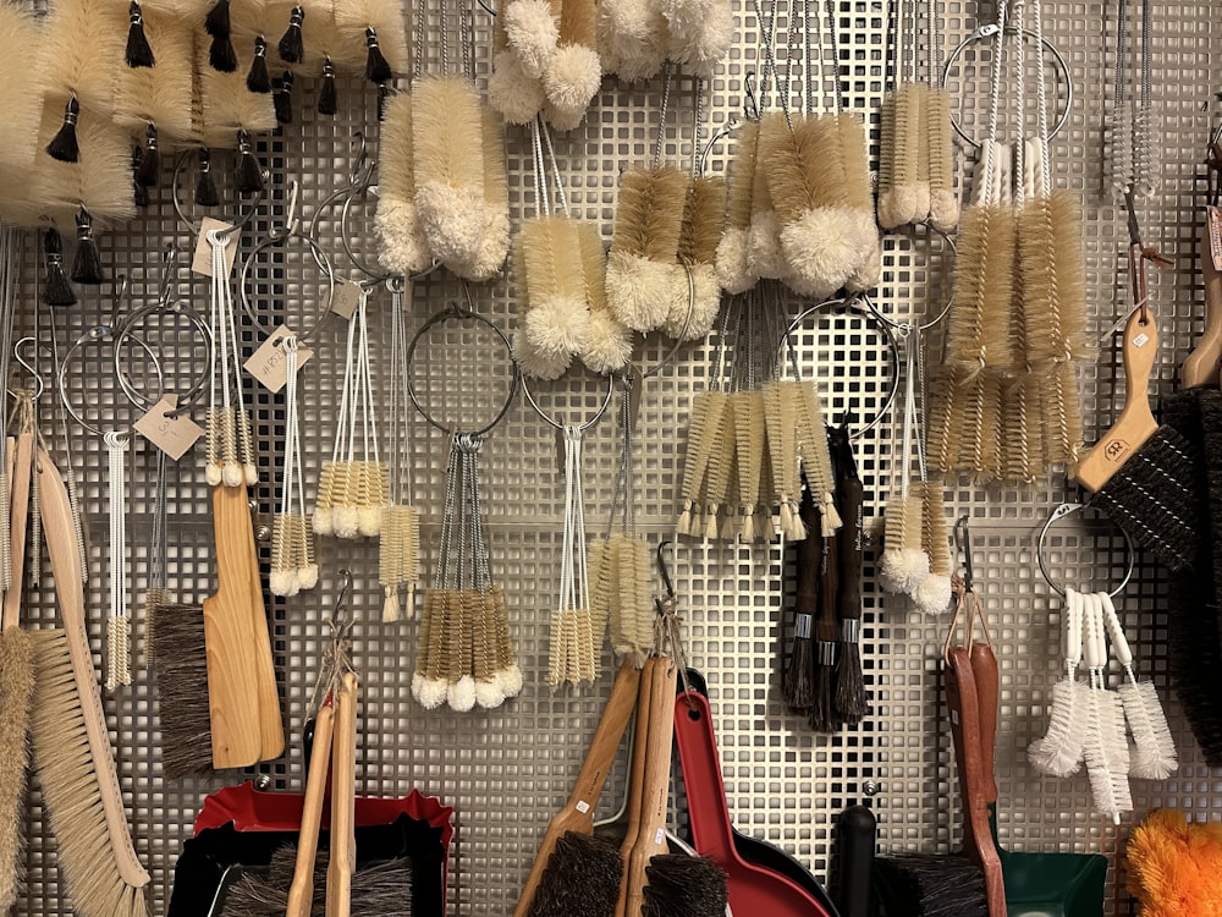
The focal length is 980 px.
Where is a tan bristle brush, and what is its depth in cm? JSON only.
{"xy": [449, 166], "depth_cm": 80.3}
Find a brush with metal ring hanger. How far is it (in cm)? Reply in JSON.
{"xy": [464, 572], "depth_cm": 87.6}
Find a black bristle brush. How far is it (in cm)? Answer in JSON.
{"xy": [849, 580], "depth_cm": 85.2}
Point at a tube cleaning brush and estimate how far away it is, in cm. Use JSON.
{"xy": [645, 245], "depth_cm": 82.7}
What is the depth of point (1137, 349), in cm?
86.7
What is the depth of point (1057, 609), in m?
0.899
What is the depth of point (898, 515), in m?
0.851
